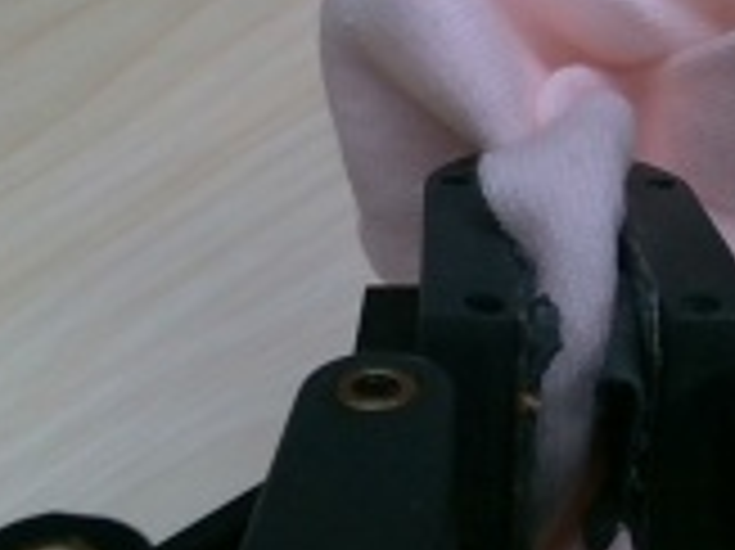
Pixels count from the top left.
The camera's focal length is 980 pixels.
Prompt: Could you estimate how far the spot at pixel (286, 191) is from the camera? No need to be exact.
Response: 0.21 m.

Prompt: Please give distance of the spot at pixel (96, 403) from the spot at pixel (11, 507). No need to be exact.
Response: Roughly 0.02 m in a straight line.

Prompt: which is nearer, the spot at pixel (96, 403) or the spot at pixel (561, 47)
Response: Should be the spot at pixel (561, 47).

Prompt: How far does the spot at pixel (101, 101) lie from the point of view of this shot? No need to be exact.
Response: The camera is 0.22 m from the spot at pixel (101, 101).

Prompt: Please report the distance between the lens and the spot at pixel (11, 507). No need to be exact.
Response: Roughly 0.18 m.

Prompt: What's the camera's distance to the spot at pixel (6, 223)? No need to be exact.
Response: About 0.21 m.

